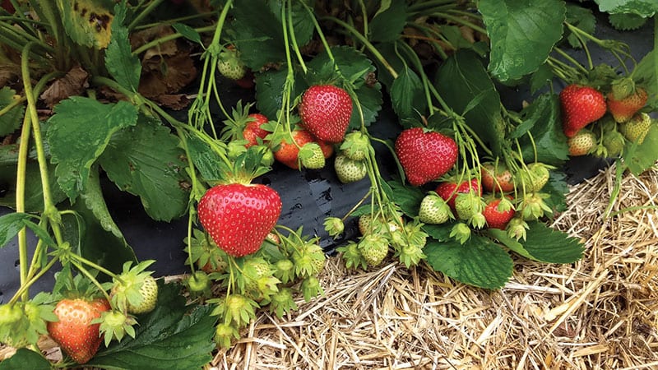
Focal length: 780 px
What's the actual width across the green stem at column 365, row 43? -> Approx. 0.3 centimeters
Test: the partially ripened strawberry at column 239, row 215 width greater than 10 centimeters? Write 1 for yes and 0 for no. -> 0
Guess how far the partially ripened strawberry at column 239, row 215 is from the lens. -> Approx. 37.0 centimeters
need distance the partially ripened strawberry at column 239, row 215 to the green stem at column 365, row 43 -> Approx. 18.8 centimeters
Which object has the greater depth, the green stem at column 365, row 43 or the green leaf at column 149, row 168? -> The green stem
